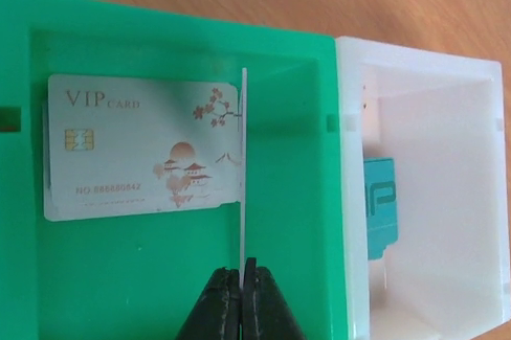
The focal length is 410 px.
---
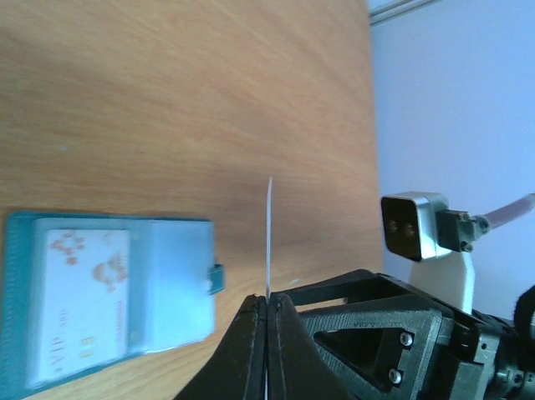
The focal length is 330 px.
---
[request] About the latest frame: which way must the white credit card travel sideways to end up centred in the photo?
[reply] right
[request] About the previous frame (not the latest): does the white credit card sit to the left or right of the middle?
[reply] left
